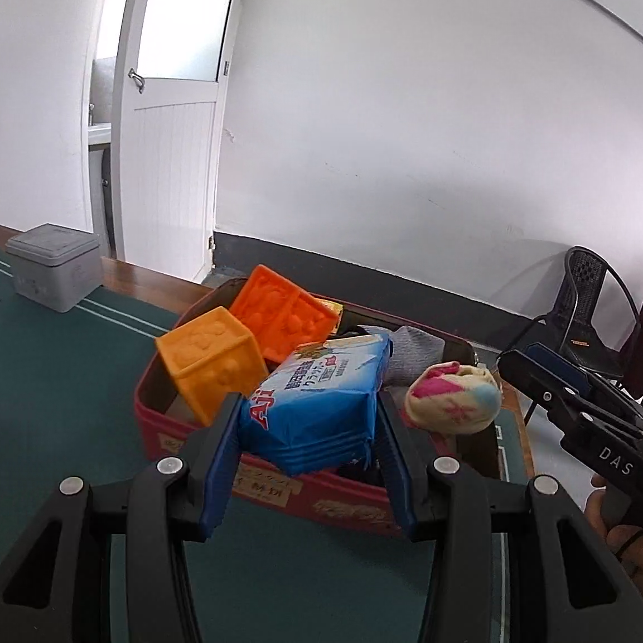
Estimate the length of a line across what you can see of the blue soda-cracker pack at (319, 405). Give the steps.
Real size ≈ 4.4 cm
Edges: (239, 421), (376, 395)
Apparent size = √((376 − 239)² + (421 − 395)²) = 139 px
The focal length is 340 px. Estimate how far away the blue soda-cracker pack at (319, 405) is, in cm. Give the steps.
Depth = focal length × real size ÷ apparent size = 340 × 4.4 ÷ 139 = 10.8 cm
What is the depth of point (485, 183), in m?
1.31
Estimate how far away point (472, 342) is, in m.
1.75
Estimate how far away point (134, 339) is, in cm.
30.6
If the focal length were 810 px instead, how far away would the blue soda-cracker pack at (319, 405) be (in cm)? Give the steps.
Depth = focal length × real size ÷ apparent size = 810 × 4.4 ÷ 139 = 25.6 cm
